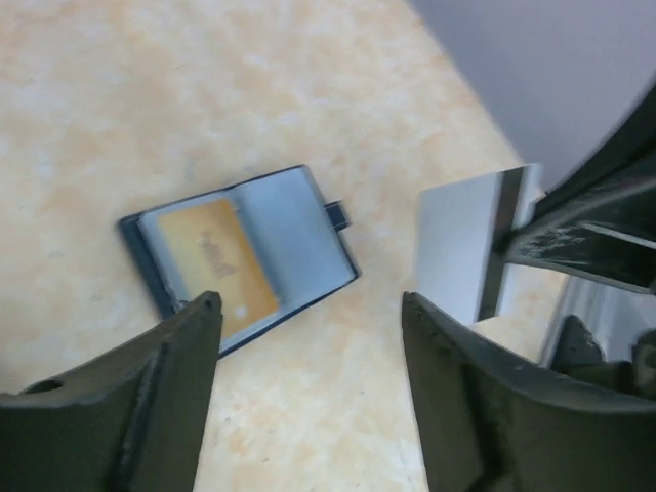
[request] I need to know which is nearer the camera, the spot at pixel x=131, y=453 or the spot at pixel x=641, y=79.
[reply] the spot at pixel x=131, y=453
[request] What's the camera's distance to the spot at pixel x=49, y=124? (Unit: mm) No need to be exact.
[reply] 257mm
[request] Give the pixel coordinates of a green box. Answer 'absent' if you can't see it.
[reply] absent
